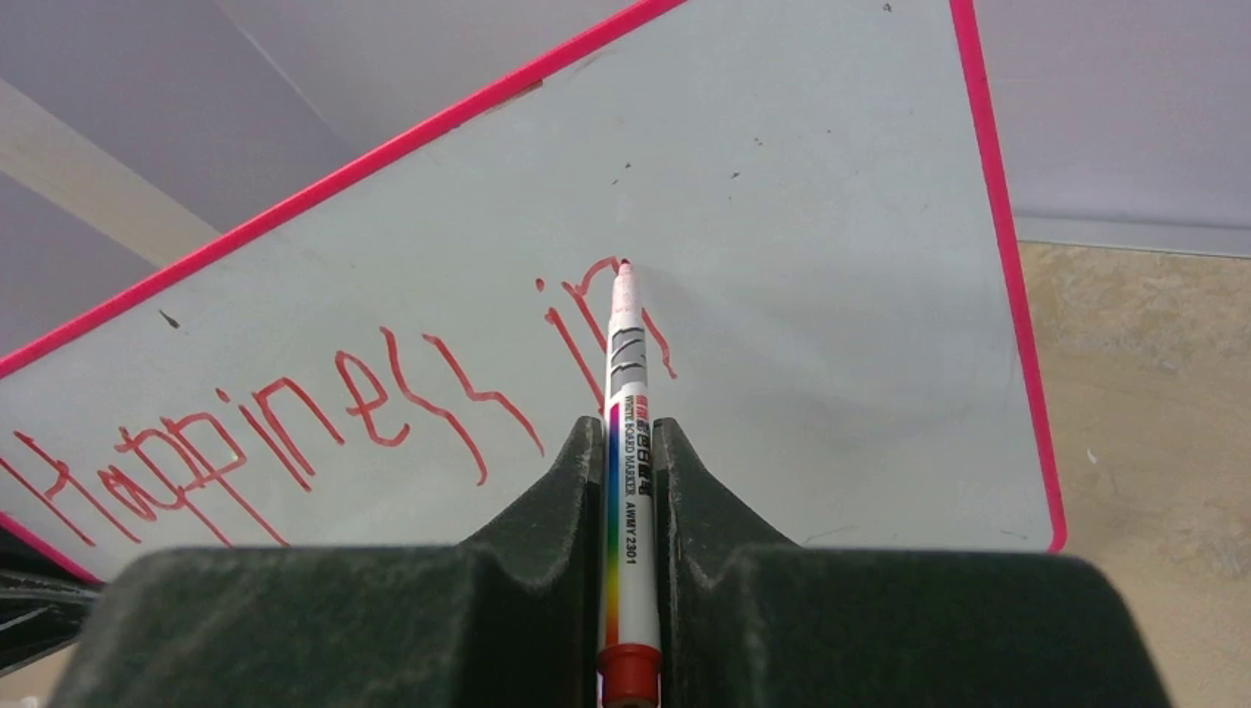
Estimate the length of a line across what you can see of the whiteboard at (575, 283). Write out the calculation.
Real size ≈ 31.3 cm
Opposite edges: (116, 298), (1018, 270)
Apparent size = √((1018 - 116)² + (298 - 270)²) = 902 px
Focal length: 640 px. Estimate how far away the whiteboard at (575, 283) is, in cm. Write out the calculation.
Distance = focal length × real size / apparent size = 640 × 31.3 / 902 = 22.2 cm
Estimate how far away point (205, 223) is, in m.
0.715
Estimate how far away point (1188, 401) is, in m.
0.338
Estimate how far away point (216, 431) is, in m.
0.257
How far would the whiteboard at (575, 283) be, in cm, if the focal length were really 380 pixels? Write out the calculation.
Distance = focal length × real size / apparent size = 380 × 31.3 / 902 = 13.2 cm
